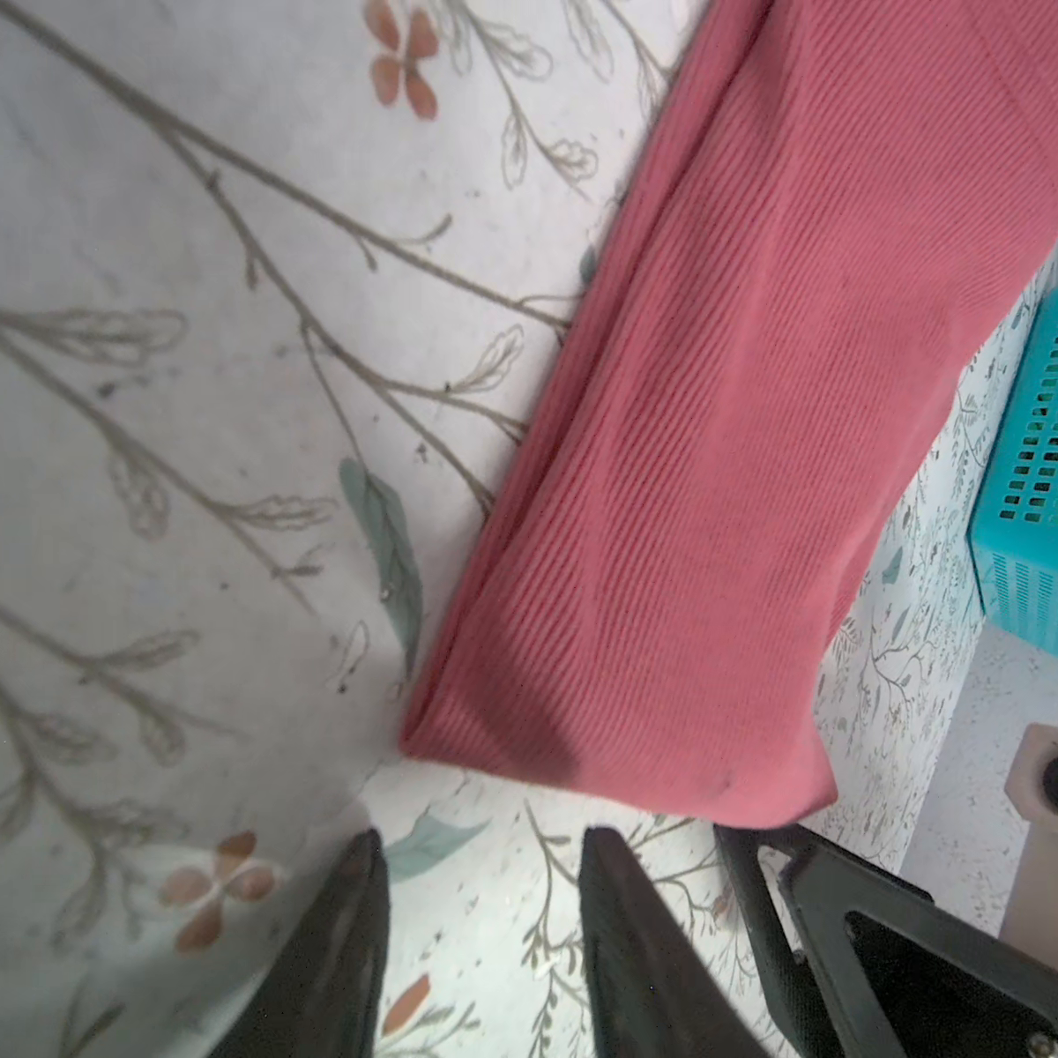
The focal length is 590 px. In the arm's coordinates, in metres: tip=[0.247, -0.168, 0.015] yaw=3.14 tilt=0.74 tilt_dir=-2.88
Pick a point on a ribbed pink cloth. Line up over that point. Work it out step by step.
Ribbed pink cloth: pixel (871, 160)
Spot straight below the gripper: (429, 811)
Gap right in the image ≈ 0.094 m
Gap up in the image ≈ 0.107 m
Image right, in the arm's axes = (cos(yaw), sin(yaw)) = (cos(3.14), sin(3.14)) = (-1.000, 0.002)
Image up, in the arm's axes = (-sin(yaw), cos(yaw)) = (-0.002, -1.000)
Move = gap right × image right + gap up × image up = 0.094 × (-1.000, 0.002) + 0.107 × (-0.002, -1.000) = (-0.094, -0.107) m
Target = tip + move = (0.247, -0.168) + (-0.094, -0.107) = (0.153, -0.275) m
Distance to move = √((-0.094)² + (-0.107)²) = 0.142 m
Lined up already (within 0.02 m)? 0.142 ≥ 0.02, so no
